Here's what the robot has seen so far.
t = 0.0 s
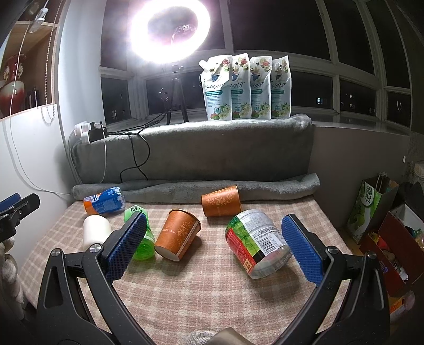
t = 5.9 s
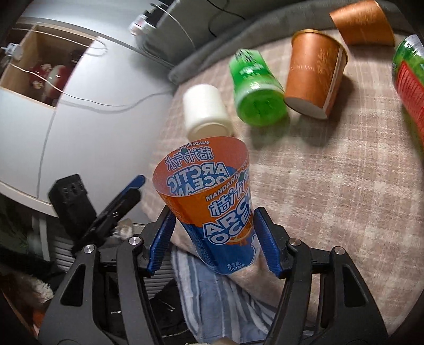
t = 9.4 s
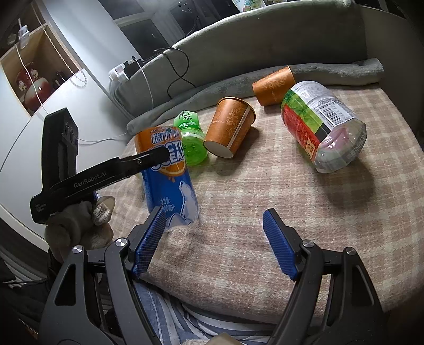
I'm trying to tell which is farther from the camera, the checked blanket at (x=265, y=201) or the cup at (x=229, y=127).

The cup

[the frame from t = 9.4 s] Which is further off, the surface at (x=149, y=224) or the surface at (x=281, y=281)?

The surface at (x=281, y=281)

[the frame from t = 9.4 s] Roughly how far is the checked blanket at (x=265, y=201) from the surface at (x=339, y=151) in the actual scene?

Approximately 0.106 m

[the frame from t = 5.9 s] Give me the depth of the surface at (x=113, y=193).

Approximately 0.480 m

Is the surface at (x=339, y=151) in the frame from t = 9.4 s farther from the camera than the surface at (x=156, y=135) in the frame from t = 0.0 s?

No

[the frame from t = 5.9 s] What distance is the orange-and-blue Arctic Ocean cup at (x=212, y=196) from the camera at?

Approximately 0.079 m

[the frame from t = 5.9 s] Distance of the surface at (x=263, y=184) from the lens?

Approximately 0.182 m

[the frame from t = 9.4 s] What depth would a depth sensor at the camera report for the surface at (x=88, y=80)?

Approximately 0.443 m

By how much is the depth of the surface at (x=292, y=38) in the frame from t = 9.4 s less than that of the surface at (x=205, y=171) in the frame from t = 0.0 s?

0.205 m

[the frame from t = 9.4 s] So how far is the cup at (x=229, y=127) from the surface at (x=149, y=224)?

Approximately 0.181 m

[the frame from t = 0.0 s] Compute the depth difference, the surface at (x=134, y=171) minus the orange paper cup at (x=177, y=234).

Approximately 0.197 m

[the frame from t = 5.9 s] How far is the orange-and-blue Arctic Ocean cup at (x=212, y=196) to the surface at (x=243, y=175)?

Approximately 0.021 m

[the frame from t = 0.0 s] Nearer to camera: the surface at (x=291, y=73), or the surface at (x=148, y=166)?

The surface at (x=148, y=166)

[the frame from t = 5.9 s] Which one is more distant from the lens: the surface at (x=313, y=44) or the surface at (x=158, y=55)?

The surface at (x=158, y=55)

